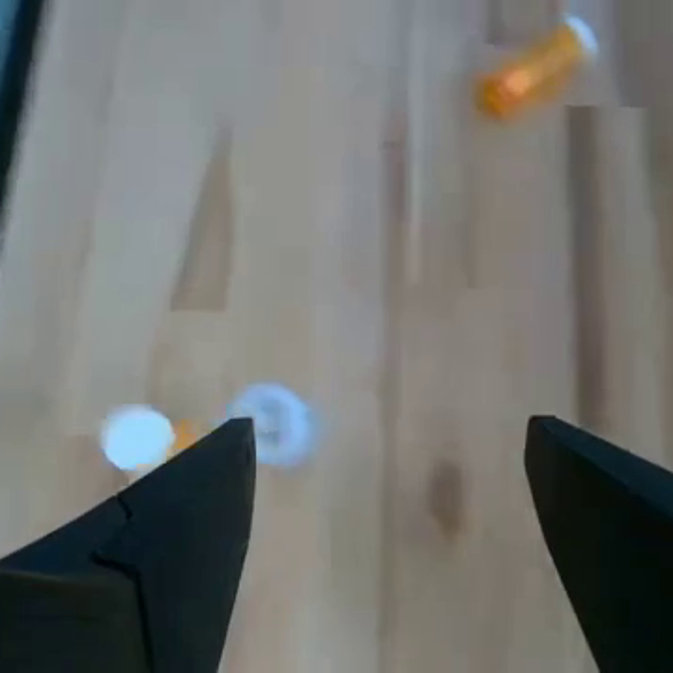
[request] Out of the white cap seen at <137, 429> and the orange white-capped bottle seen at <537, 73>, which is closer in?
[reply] the white cap
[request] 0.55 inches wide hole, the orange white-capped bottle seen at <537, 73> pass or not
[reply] nope
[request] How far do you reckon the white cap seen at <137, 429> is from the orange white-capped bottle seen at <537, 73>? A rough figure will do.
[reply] They're about 11 inches apart.
